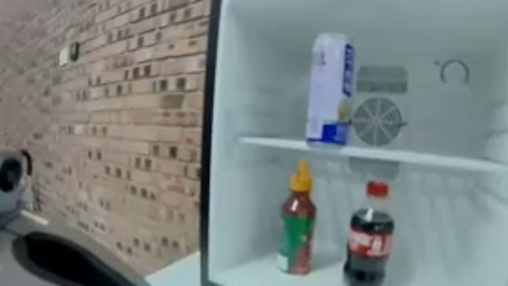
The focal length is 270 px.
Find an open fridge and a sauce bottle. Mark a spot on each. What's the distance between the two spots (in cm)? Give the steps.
Open fridge: at (479, 55), depth ≈ 34.3 cm
Sauce bottle: at (299, 219), depth ≈ 40.0 cm
Gap across the image ≈ 38.7 cm
Depth gap = 40.0 − 34.3 = 5.7 cm
Total distance = √(gap across the image² + depth gap²) = √(38.7² + 5.7²) = 39.1 cm
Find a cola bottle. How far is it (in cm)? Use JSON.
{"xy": [369, 239], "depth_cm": 33.8}
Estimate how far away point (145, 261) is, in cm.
115.5
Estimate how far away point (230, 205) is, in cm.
41.4
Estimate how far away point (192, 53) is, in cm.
85.9
